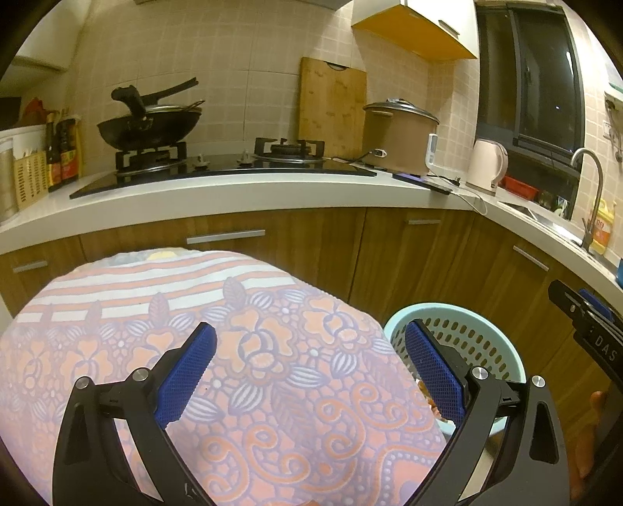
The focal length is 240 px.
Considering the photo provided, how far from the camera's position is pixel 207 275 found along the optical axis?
0.308 m

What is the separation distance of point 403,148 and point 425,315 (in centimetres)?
51.9

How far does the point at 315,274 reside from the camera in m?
0.537

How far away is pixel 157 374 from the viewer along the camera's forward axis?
6.2cm

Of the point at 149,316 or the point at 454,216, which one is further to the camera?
the point at 454,216

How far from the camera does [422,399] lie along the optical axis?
0.616ft

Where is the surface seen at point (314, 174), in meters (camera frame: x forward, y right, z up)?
(0.472, 0.006, 0.170)

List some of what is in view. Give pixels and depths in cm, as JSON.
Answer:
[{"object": "basket", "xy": [483, 343], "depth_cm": 34.7}, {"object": "gas hob", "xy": [288, 150], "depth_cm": 63.1}, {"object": "wok", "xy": [148, 127], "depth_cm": 38.2}, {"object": "flower-patterned cloth", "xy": [249, 350], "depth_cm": 21.6}]

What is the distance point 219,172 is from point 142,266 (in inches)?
8.95

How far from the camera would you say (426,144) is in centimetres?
63.9

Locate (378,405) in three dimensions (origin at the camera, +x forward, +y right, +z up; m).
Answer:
(0.178, 0.060, -0.131)

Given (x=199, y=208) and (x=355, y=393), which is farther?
(x=199, y=208)

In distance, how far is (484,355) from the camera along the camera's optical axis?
33.9cm

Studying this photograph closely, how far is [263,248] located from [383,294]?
15.84 inches

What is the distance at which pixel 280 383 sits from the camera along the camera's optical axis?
7.45 inches

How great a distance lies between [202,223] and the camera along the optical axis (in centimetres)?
37.7

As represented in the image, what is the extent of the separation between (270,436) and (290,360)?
0.261 feet

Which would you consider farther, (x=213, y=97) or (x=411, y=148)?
(x=213, y=97)
